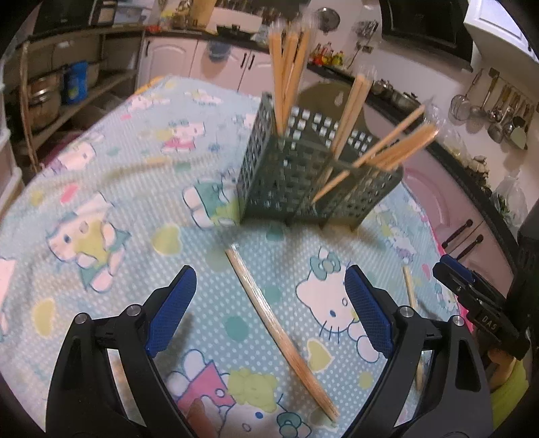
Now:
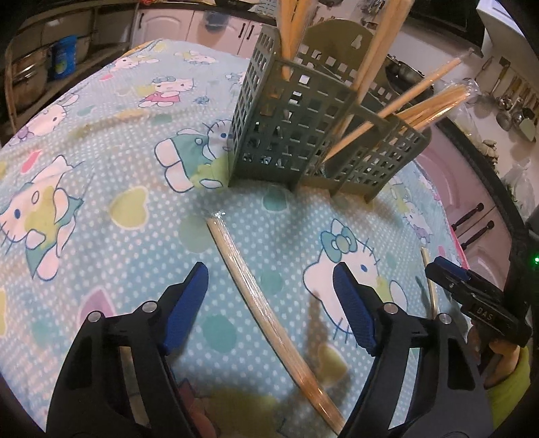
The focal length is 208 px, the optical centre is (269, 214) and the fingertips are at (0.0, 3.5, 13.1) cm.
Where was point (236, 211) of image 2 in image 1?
[246, 243]
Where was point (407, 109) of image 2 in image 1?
[381, 153]
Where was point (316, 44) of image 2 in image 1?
[306, 105]
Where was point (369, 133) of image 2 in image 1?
[347, 179]
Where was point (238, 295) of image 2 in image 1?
[249, 302]
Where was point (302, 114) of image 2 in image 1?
[293, 171]
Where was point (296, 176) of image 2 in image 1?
[291, 215]
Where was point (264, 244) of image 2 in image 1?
[267, 267]
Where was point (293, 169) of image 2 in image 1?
[288, 211]
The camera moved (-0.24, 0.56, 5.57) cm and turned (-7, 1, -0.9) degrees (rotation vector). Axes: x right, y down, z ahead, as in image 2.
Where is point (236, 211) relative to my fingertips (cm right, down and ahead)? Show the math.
Match in image 1: (246, 243)
Lens distortion: small
Without the rotation = (246, 243) rotated by (7, -1, 0.9) degrees = (242, 217)
Shift in x = 242 - 236 = 6 px, too small to triangulate
Depth: about 14.9 cm
Right of the camera = (x - centre x) * depth / focal length = (236 - 269) * 14.9 / 208 = -2.4 cm
Down from the camera = (y - centre y) * depth / focal length = (211 - 214) * 14.9 / 208 = -0.2 cm
From the fingertips = (right, down, depth) - fingertips = (-2.4, -0.2, 14.9) - (0.0, 3.5, 13.1) = (-2.4, -3.7, 1.8) cm
Between the fingers? no
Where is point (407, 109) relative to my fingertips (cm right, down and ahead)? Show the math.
Match in image 1: (381, 153)
Lens distortion: too large to triangulate
Depth: about 15.9 cm
Right of the camera: about 14.3 cm
Down from the camera: about -10.8 cm
From the fingertips = (right, down, depth) - fingertips = (14.3, -10.8, 15.9) - (0.0, 3.5, 13.1) = (14.3, -14.3, 2.8) cm
Between the fingers? no
